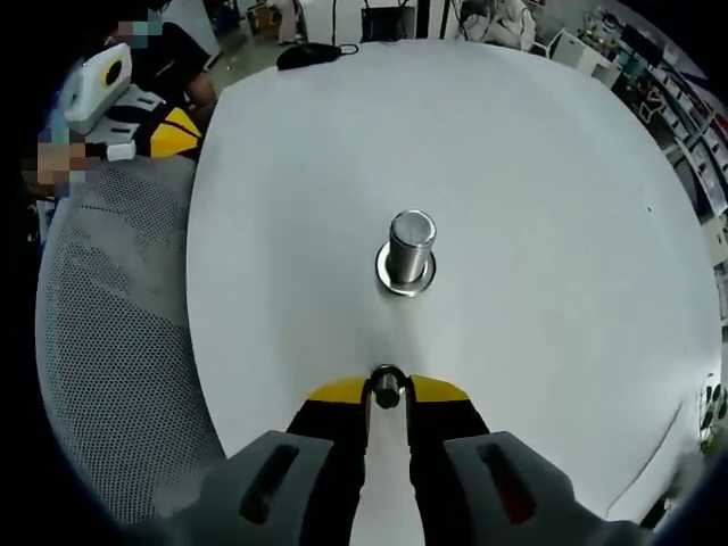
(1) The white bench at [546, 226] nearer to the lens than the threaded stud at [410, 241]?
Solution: no
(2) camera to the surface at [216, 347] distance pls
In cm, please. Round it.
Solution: 15
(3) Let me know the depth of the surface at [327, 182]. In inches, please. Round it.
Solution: 7
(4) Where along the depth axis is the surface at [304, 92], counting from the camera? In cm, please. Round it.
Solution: 24
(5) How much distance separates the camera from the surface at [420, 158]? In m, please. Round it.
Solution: 0.19
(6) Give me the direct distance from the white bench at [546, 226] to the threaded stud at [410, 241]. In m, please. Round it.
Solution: 0.16
